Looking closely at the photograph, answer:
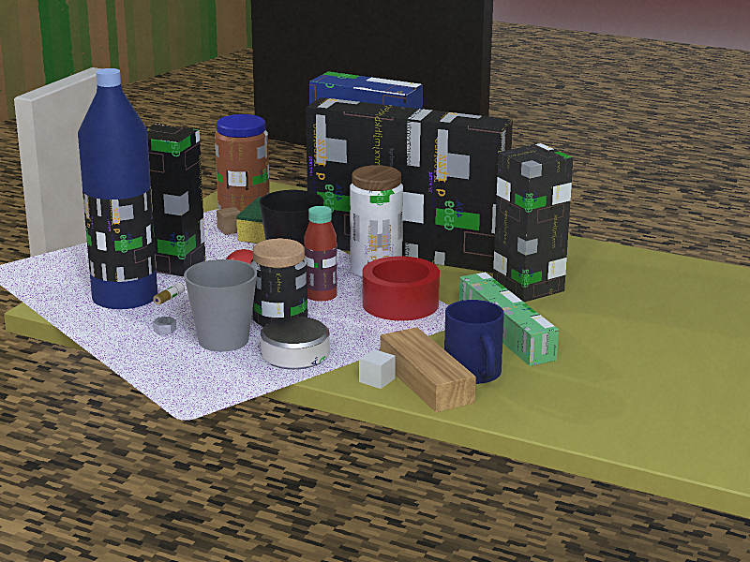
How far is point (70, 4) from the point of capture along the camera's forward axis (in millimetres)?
5115

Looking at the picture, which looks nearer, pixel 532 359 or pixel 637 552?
pixel 532 359

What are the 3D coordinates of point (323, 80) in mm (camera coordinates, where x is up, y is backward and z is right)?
(306, -2127, -78)

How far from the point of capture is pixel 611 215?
13.701 ft

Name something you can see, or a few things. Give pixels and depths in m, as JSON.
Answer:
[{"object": "block", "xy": [377, 368], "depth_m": 1.643}, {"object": "bottle", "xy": [117, 199], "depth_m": 1.785}]

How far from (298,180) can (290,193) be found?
98.32 inches

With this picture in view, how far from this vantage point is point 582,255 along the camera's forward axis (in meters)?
2.02

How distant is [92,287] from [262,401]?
1.30m

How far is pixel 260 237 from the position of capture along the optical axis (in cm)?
204.9

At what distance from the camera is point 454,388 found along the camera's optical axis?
1597 millimetres

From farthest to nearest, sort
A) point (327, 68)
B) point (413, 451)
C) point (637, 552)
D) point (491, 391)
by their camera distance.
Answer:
point (327, 68) → point (413, 451) → point (637, 552) → point (491, 391)

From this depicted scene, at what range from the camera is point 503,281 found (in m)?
1.90

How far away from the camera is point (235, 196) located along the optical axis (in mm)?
2139

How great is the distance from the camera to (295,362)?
66.30 inches

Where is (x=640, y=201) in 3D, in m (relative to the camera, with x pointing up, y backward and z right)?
(0.243, -4.286, 0.815)

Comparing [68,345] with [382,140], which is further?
[382,140]

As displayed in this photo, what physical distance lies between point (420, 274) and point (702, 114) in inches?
136.98

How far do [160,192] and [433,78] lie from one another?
2648 millimetres
